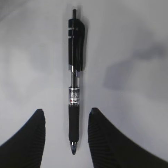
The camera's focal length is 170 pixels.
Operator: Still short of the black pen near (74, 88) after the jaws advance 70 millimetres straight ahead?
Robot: no
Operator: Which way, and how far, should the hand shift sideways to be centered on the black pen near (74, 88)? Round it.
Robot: right by 1 centimetre
